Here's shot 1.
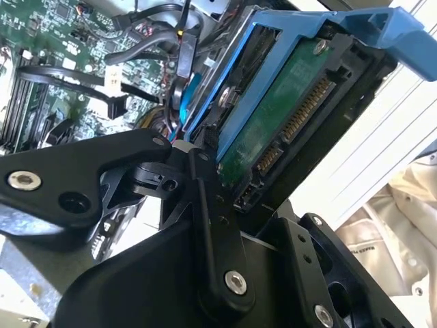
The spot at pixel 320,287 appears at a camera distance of 8 centimetres.
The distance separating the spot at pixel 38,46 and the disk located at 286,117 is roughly 34 centimetres.
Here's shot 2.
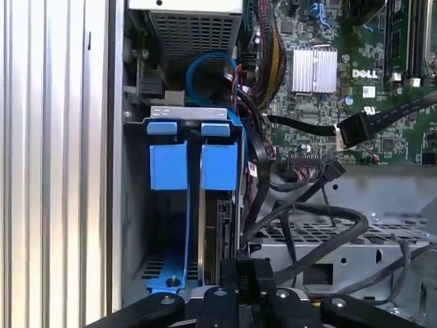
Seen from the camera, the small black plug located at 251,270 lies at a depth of 15 centimetres.
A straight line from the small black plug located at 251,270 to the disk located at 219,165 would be 6 centimetres long.
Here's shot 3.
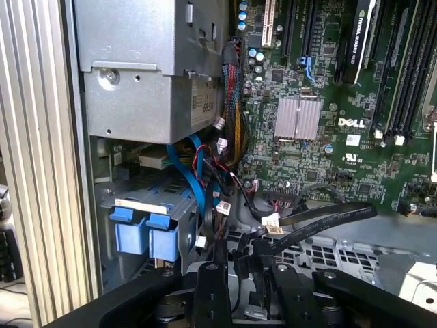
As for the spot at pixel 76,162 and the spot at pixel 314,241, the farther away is the spot at pixel 314,241.
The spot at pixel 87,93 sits 18 centimetres from the camera.
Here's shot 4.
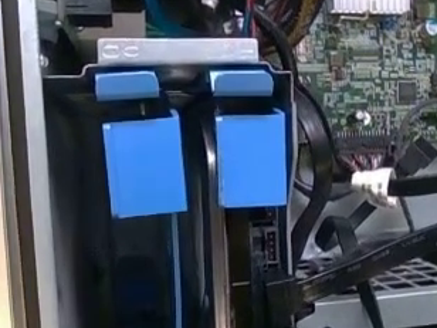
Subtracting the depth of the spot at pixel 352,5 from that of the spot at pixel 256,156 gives -14 centimetres.
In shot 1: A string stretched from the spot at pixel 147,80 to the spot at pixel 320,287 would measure 32 centimetres.
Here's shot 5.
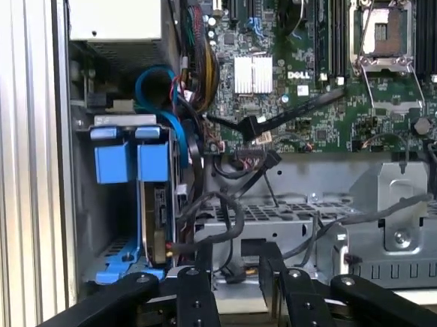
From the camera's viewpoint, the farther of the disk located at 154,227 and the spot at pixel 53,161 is the spot at pixel 53,161.
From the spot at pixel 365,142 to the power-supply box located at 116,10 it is 30 centimetres.
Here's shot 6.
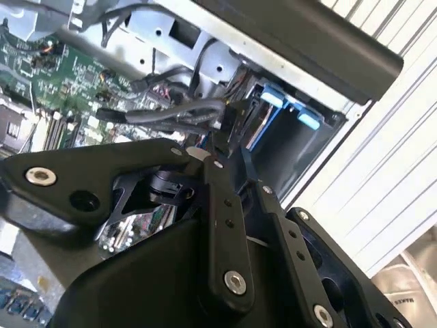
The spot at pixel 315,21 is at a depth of 16 centimetres.
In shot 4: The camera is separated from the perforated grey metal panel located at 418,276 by 25 centimetres.
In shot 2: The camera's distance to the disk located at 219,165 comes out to 19 centimetres.
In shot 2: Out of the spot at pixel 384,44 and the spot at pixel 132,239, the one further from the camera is the spot at pixel 384,44.
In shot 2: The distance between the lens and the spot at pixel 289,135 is 33 centimetres.
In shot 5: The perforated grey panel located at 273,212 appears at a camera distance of 32 centimetres.
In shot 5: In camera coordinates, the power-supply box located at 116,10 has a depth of 20 centimetres.
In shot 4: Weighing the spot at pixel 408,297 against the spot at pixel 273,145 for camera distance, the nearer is the spot at pixel 273,145.
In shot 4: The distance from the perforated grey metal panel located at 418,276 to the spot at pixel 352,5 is 14 centimetres.
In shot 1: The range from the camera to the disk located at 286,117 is 10 centimetres.
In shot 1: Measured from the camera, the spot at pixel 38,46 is 31 centimetres away.
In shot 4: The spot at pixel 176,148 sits 15 centimetres from the camera.
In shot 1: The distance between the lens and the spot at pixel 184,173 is 10 centimetres.
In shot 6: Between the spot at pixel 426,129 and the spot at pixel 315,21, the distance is 28 centimetres.
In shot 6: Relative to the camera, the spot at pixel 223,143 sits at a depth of 14 centimetres.
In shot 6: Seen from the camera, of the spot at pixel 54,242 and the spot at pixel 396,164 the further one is the spot at pixel 396,164.
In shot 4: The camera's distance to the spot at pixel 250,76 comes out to 15 centimetres.
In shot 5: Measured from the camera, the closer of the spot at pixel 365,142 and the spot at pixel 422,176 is the spot at pixel 422,176.
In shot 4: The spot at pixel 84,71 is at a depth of 15 centimetres.
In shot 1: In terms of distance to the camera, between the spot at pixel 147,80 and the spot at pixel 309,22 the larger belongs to the spot at pixel 147,80.
